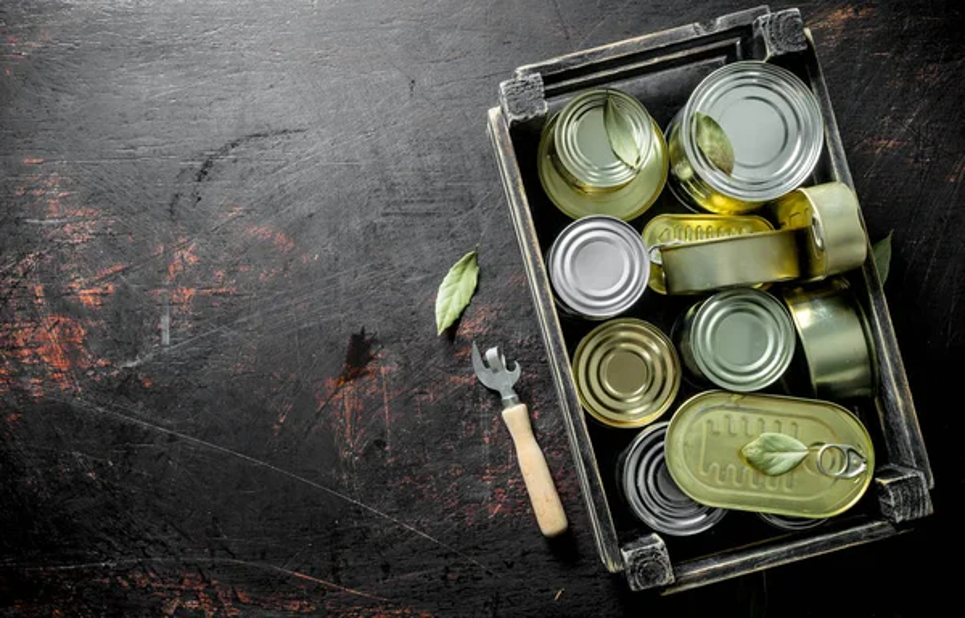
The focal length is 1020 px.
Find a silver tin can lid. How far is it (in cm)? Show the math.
Position in the image: (756, 129)
Edges: (729, 65), (784, 193)
Size in pixels = √((784 − 729)² + (193 − 65)²) = 139 px
Physical size ≈ 10.2 cm
Distance = focal length × physical size / size in pixels = 1020 × 10.2 / 139 = 74.8 cm
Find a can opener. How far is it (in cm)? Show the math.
Position in the image: (523, 441)
Edges: (475, 341), (558, 533)
Size in pixels = √((558 − 475)² + (533 − 341)²) = 209 px
Physical size ≈ 17.0 cm
Distance = focal length × physical size / size in pixels = 1020 × 17.0 / 209 = 83.0 cm
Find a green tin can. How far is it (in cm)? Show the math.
Position in the image: (597, 158)
Edges: (550, 118), (657, 197)
Size in pixels = √((657 − 550)² + (197 − 118)²) = 133 px
Physical size ≈ 9.7 cm
Distance = focal length × physical size / size in pixels = 1020 × 9.7 / 133 = 74.4 cm
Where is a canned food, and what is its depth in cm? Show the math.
Position in the image: (750, 486)
Edges: (666, 441), (874, 467)
Size in pixels = √((874 − 666)² + (467 − 441)²) = 210 px
Physical size ≈ 15.1 cm
Distance = focal length × physical size / size in pixels = 1020 × 15.1 / 210 = 73.3 cm
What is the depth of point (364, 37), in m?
0.86
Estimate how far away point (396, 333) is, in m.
0.85
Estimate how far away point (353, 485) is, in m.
0.85
